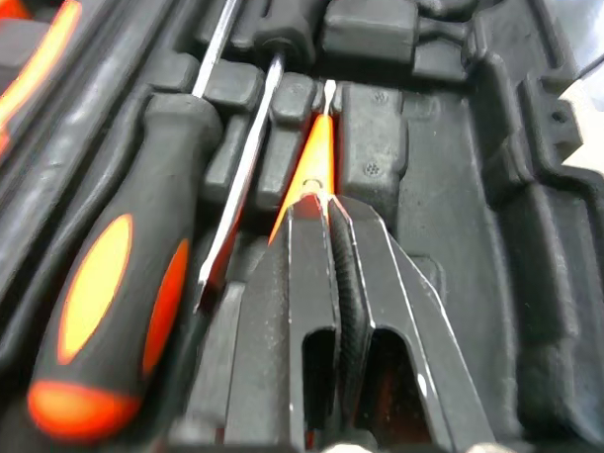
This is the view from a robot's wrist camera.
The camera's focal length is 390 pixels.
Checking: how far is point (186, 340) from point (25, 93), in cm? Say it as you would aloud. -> nine centimetres
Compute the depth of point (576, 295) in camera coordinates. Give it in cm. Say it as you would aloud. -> ten centimetres
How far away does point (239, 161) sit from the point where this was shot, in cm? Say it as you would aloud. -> twelve centimetres
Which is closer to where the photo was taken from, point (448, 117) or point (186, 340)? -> point (186, 340)
